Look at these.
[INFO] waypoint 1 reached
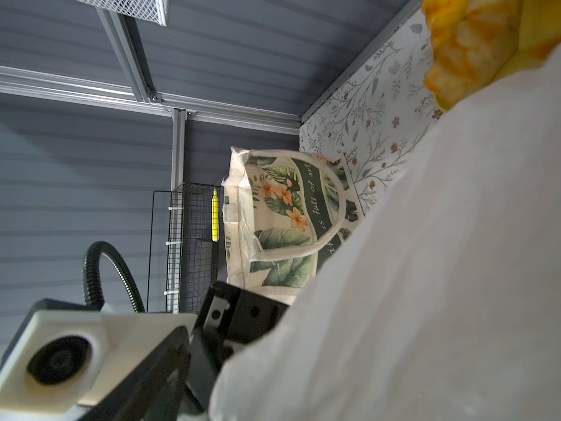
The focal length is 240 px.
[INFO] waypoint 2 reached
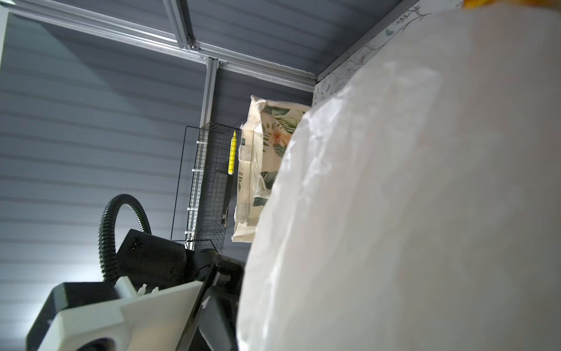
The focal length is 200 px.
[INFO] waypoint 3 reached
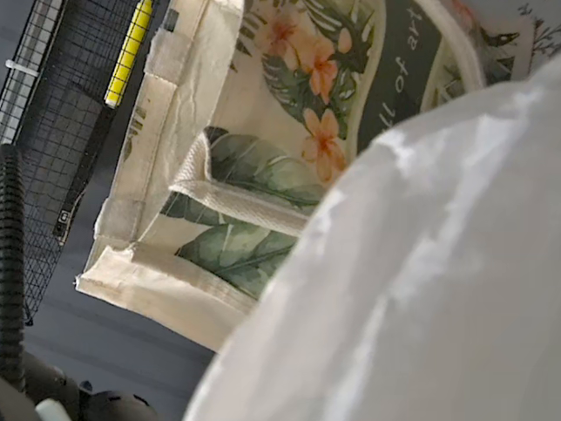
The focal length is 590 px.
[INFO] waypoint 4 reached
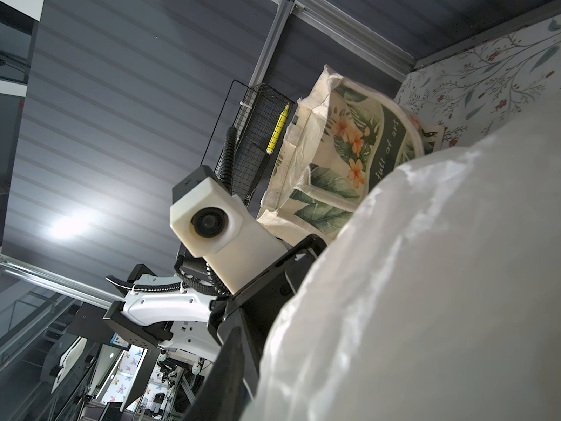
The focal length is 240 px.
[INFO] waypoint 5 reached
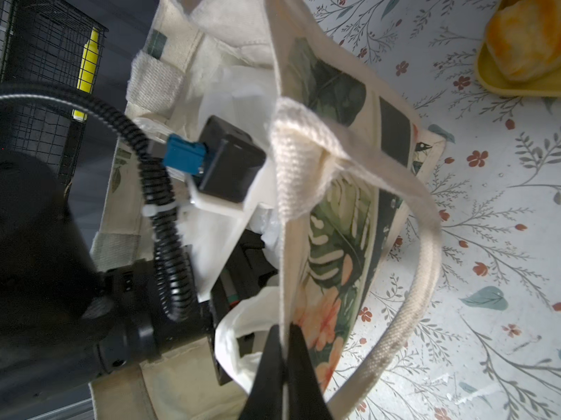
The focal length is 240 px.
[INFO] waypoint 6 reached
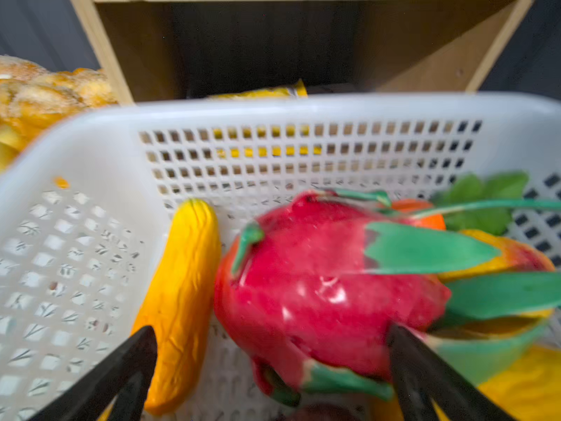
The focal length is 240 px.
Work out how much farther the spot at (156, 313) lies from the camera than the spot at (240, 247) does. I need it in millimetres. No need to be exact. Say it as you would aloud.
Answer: Twenty-six millimetres
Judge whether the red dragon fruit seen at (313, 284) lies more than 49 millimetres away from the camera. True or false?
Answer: True
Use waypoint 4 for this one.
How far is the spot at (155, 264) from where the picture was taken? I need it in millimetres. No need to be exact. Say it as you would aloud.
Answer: Seven hundred seventy-seven millimetres
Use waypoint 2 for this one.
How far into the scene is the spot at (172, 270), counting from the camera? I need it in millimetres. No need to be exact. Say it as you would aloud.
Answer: One hundred ninety-five millimetres
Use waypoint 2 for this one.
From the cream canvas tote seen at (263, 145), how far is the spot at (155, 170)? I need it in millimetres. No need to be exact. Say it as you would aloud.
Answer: Five hundred four millimetres
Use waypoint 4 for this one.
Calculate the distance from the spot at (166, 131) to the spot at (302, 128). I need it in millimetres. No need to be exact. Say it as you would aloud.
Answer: Four hundred seventeen millimetres
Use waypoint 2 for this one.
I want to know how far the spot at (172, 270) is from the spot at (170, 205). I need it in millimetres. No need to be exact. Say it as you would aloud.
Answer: Five hundred thirty-three millimetres
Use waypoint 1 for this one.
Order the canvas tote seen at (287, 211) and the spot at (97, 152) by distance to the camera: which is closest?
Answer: The canvas tote seen at (287, 211)
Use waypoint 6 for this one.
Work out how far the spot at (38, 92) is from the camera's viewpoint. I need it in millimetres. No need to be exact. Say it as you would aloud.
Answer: Two hundred three millimetres
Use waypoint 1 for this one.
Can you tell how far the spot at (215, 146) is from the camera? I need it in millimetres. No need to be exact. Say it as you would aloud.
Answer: Seven hundred thirty-four millimetres
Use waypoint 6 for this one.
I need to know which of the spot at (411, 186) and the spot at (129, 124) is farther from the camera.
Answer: The spot at (411, 186)
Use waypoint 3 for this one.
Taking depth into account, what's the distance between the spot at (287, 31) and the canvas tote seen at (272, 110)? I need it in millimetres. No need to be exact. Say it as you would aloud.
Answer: Forty-seven millimetres
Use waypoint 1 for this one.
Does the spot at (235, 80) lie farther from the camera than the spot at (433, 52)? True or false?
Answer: True
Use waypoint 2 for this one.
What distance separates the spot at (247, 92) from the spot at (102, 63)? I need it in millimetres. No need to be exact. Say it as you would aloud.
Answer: Four hundred fifty-two millimetres
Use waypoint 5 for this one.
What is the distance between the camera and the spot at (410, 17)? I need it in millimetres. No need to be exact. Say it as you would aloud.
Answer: Two hundred eighty-nine millimetres
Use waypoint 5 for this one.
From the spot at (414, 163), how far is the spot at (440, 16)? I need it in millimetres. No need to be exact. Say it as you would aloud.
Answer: One hundred sixty-six millimetres
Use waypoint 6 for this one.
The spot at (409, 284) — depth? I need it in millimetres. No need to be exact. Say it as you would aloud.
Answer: One hundred five millimetres
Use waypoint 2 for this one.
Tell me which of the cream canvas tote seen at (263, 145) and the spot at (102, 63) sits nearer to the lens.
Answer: The cream canvas tote seen at (263, 145)
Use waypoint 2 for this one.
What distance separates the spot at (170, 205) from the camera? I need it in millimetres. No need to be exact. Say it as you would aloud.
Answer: Six hundred seventy millimetres
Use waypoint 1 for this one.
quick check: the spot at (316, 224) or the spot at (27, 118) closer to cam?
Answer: The spot at (316, 224)
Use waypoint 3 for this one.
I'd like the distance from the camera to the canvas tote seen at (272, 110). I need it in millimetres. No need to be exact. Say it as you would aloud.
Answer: Three hundred twenty-nine millimetres
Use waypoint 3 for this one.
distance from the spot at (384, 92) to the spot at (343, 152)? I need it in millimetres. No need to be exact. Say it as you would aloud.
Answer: Sixty-one millimetres
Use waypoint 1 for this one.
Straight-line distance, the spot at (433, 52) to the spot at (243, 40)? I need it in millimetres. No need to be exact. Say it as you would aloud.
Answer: Three hundred fifty-two millimetres
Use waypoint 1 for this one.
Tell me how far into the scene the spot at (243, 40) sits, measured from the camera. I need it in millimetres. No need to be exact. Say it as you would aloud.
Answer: Four hundred seventy-five millimetres
